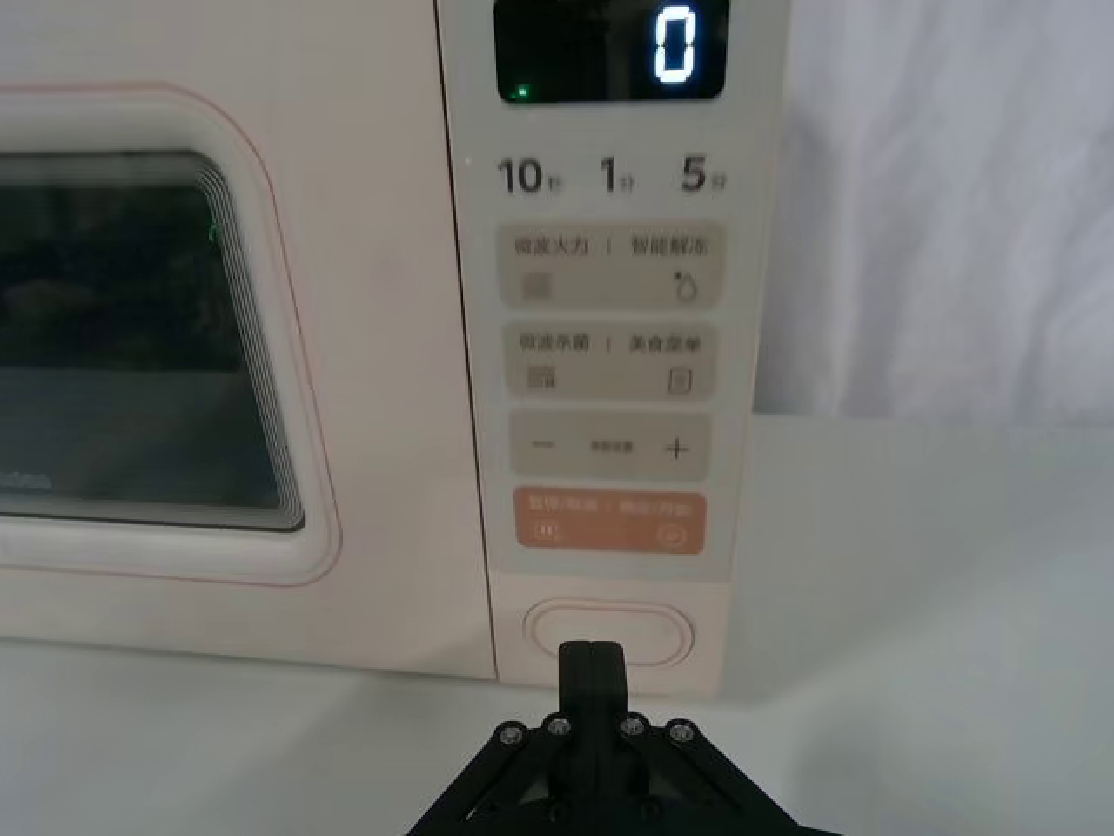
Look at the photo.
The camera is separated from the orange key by 211 millimetres.
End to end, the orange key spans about 58 millimetres.
